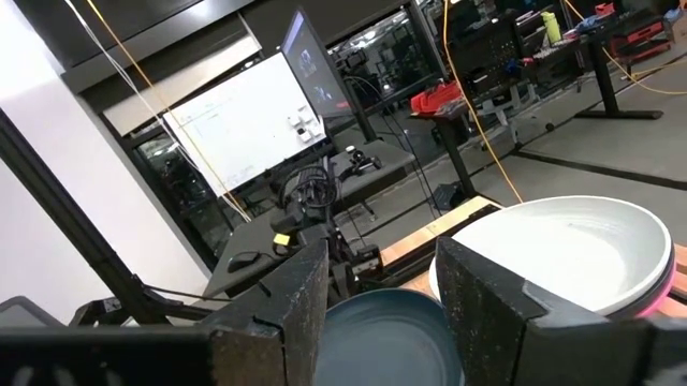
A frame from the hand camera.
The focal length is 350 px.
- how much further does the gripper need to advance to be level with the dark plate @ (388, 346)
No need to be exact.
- 156 mm.
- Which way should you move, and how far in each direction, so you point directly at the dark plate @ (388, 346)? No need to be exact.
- Right 23 mm / down 191 mm.
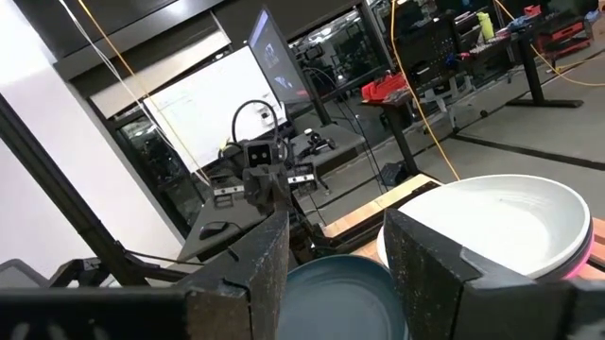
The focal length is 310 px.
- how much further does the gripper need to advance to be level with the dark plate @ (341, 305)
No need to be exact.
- 155 mm.
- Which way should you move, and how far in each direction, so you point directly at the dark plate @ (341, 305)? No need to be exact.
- Right 23 mm / down 190 mm.
